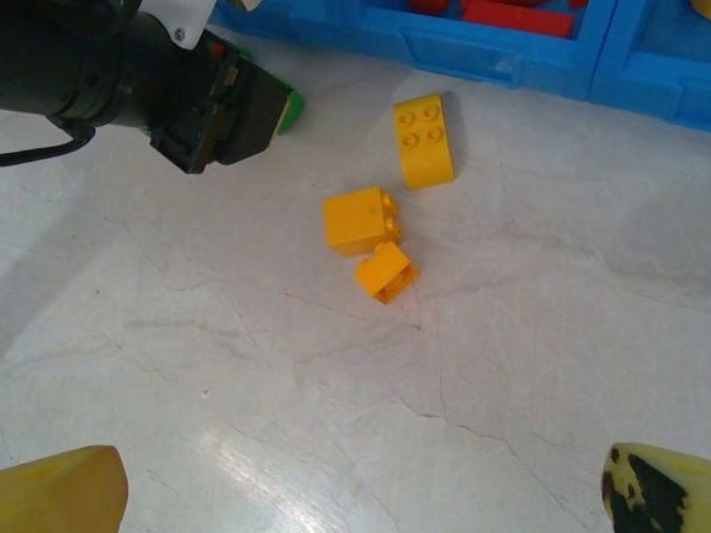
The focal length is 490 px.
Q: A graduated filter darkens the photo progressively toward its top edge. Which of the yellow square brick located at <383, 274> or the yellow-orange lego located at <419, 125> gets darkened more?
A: The yellow-orange lego
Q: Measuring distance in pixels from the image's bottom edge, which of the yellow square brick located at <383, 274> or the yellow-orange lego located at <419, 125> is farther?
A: The yellow-orange lego
